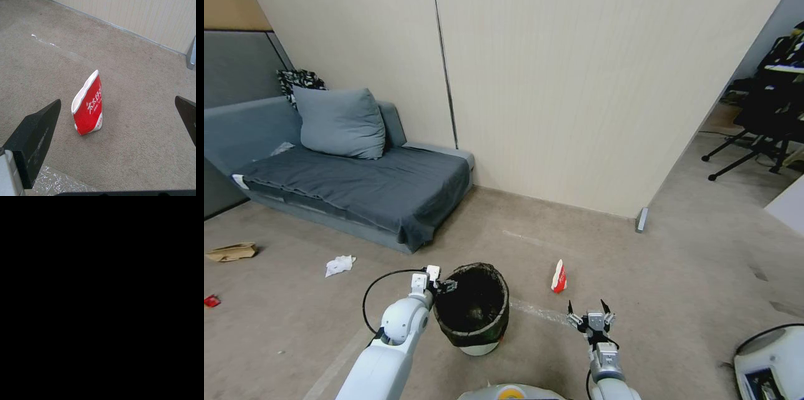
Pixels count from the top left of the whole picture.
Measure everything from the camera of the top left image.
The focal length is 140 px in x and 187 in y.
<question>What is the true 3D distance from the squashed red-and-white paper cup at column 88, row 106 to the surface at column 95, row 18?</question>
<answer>27.0 in</answer>
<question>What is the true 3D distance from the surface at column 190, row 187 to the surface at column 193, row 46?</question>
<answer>26.5 in</answer>
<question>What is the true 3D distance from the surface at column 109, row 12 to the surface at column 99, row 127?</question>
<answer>26.7 in</answer>
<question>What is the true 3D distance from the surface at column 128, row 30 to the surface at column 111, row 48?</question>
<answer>9.9 in</answer>
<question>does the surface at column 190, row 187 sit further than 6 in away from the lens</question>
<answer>yes</answer>
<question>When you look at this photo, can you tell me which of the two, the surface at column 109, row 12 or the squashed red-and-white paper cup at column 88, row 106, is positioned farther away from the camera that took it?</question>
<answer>the surface at column 109, row 12</answer>
